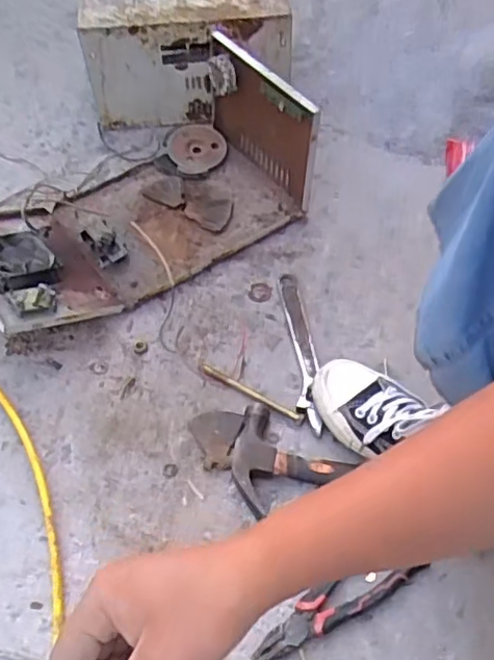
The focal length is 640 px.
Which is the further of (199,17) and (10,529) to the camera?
(199,17)

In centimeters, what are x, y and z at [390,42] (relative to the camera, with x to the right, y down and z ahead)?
(23.8, -47.1, 107.7)

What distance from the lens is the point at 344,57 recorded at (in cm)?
108.1

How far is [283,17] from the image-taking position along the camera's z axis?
91.3 centimetres

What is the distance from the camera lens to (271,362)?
76.8cm

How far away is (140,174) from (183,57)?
172 millimetres

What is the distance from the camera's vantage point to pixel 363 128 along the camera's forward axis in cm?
101.9

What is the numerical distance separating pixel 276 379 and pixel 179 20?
518mm

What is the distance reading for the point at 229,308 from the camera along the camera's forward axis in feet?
2.706

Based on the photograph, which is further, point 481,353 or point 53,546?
point 53,546

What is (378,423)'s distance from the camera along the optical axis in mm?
636

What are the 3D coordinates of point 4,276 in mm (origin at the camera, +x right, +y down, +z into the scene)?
(-279, -60, 757)

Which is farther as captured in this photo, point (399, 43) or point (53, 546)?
point (399, 43)

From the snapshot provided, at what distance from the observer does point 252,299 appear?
2.739 feet

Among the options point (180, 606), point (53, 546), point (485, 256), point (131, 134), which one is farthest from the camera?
point (131, 134)

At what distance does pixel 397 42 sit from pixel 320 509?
0.971 m

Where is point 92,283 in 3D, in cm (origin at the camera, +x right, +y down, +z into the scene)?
(-19.6, -5.7, 82.5)

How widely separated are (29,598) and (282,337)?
40.1cm

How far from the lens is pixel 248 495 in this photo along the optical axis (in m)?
0.644

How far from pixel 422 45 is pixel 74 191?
0.602 metres

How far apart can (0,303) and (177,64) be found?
1.450 feet

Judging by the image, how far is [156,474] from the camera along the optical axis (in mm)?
686

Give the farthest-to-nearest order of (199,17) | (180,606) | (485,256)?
(199,17)
(485,256)
(180,606)
